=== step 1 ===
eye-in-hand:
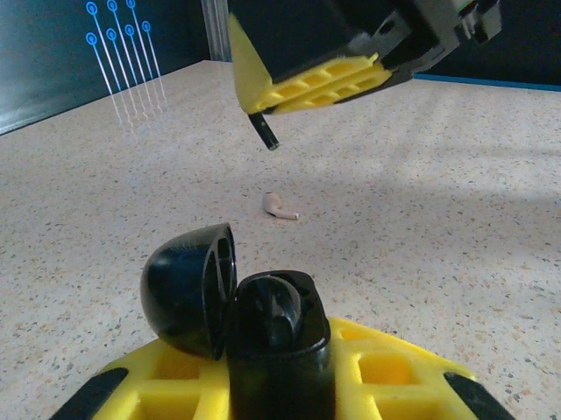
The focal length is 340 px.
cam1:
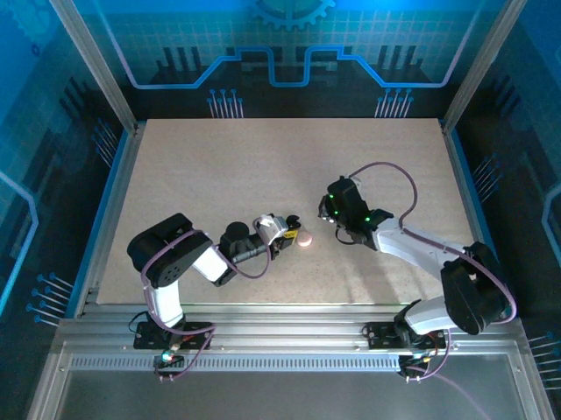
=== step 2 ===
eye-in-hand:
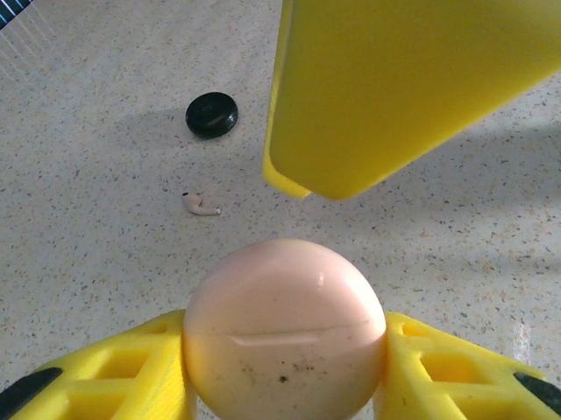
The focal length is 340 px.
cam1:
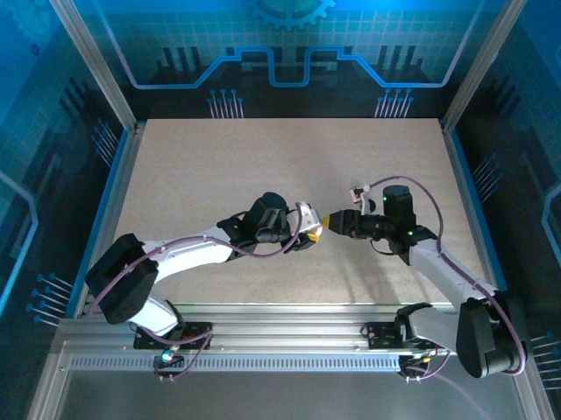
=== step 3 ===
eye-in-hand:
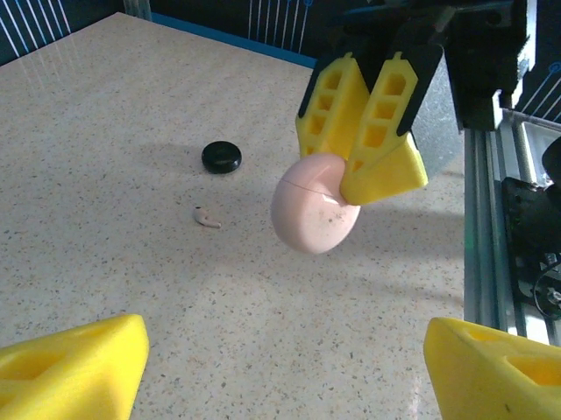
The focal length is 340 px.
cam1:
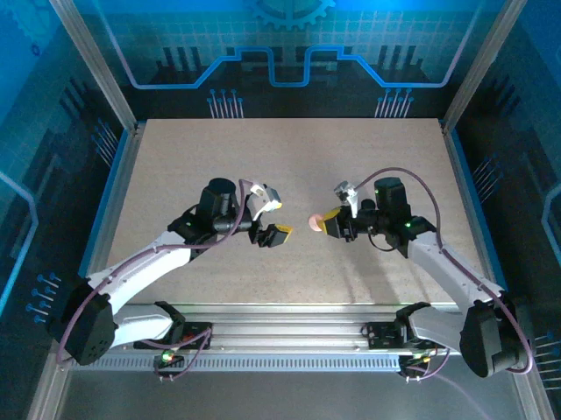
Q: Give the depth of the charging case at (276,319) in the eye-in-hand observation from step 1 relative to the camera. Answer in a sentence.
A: The z-distance from the camera to the charging case at (276,319) in the eye-in-hand observation from step 1 is 6.0cm.
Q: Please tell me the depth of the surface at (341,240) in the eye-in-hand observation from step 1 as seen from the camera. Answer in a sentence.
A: The surface at (341,240) in the eye-in-hand observation from step 1 appears at a camera distance of 24.5cm.
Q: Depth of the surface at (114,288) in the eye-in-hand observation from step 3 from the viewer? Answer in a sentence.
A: The range from the camera to the surface at (114,288) in the eye-in-hand observation from step 3 is 31.0cm.
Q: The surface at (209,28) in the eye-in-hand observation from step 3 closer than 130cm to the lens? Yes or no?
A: Yes
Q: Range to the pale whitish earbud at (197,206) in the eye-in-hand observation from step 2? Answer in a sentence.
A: Seen from the camera, the pale whitish earbud at (197,206) in the eye-in-hand observation from step 2 lies at a depth of 27.4cm.
